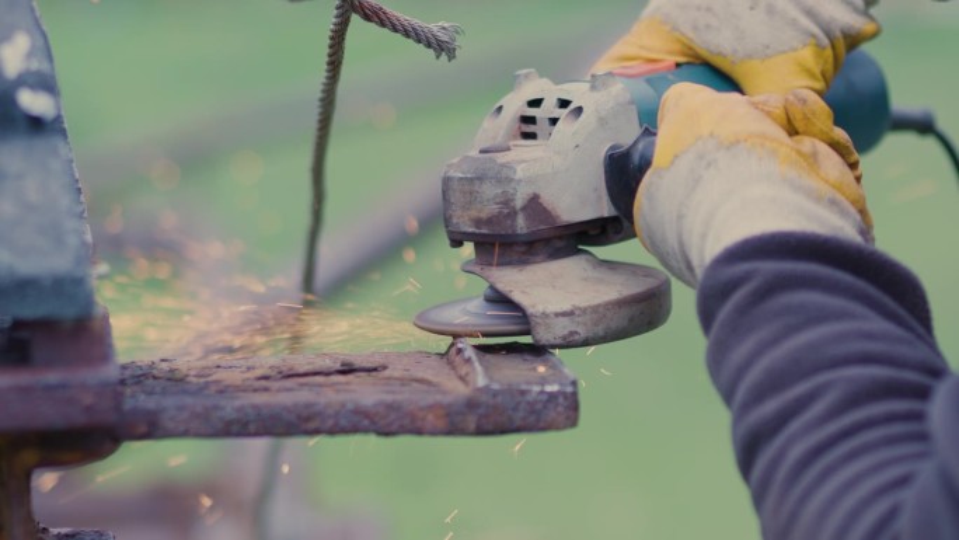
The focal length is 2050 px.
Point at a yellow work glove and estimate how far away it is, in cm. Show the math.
Location: (746, 176)
Edge pixels: (637, 195), (858, 159)
Span in pixels = sqrt((858 - 637)**2 + (195 - 159)**2) = 224 px
Actual span ~ 10.0 cm
Depth = focal length * actual span / span in pixels = 2050 * 10.0 / 224 = 91.5 cm
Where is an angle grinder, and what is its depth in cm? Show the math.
Location: (582, 202)
Edge pixels: (414, 320), (860, 51)
Span in pixels = sqrt((860 - 414)**2 + (320 - 51)**2) = 521 px
Actual span ~ 26.4 cm
Depth = focal length * actual span / span in pixels = 2050 * 26.4 / 521 = 103.9 cm
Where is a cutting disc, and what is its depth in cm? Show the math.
Location: (475, 317)
Edge pixels: (414, 319), (526, 317)
Span in pixels = sqrt((526 - 414)**2 + (319 - 317)**2) = 112 px
Actual span ~ 5.7 cm
Depth = focal length * actual span / span in pixels = 2050 * 5.7 / 112 = 104.3 cm
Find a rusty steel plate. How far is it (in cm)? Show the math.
Location: (351, 394)
Edge pixels: (124, 399), (574, 390)
Span in pixels = sqrt((574 - 124)**2 + (399 - 390)**2) = 450 px
Actual span ~ 19.3 cm
Depth = focal length * actual span / span in pixels = 2050 * 19.3 / 450 = 87.9 cm
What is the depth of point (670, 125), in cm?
94.9
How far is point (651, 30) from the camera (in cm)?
115.3
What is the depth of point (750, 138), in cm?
90.8
